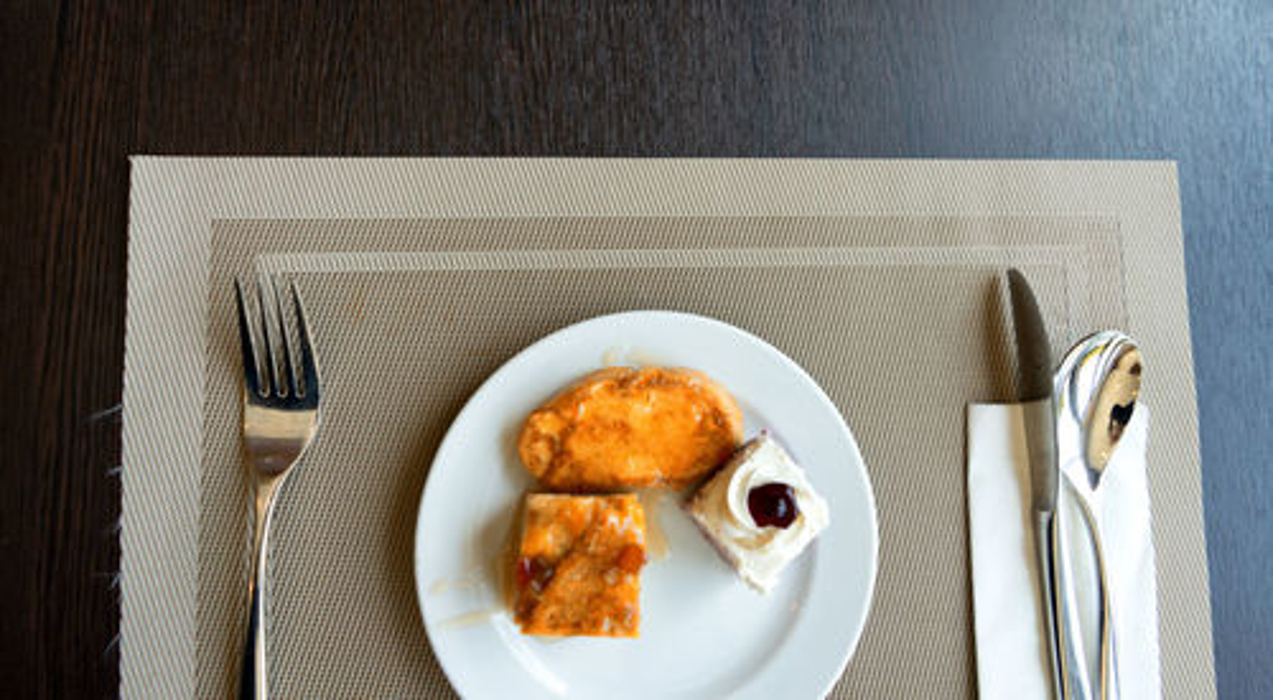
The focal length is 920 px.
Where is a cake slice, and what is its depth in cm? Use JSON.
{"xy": [759, 512], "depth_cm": 35.0}
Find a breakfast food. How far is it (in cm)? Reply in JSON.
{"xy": [632, 431], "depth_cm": 36.6}
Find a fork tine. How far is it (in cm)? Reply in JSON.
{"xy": [271, 334], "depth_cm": 38.6}
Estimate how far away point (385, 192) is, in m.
0.40
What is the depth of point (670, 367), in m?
0.38
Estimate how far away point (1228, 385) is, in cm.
41.0
